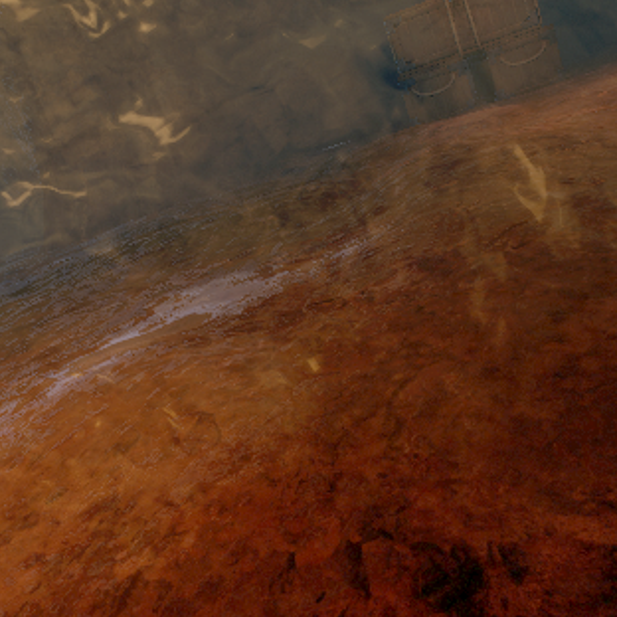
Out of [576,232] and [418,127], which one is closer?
[576,232]

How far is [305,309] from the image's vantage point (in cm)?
261

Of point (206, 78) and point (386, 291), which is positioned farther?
point (206, 78)

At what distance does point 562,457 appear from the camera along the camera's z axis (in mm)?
1319

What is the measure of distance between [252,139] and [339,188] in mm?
6996

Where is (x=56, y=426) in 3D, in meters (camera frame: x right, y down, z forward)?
(-0.83, 0.38, 2.09)

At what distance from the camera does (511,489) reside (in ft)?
4.21

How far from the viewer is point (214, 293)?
11.4 feet

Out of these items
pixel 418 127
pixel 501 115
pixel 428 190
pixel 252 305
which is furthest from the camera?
pixel 418 127

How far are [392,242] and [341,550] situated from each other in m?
1.92

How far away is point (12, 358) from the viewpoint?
11.8 ft

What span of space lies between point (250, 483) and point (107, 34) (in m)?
11.9

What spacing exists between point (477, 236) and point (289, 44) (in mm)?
11496

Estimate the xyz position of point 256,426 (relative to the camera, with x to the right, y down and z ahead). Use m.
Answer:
(-0.15, 0.31, 1.77)

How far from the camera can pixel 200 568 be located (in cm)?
135

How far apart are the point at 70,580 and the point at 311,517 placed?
1.78 ft

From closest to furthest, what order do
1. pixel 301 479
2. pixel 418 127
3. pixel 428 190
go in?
pixel 301 479 → pixel 428 190 → pixel 418 127

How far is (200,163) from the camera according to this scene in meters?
11.9

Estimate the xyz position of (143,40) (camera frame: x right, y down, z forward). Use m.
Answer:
(-3.10, -5.04, 11.34)

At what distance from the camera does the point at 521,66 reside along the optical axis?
8.92 meters

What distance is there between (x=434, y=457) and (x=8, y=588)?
1.00 metres

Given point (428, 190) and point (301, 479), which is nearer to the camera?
point (301, 479)

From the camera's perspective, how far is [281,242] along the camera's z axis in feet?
14.1
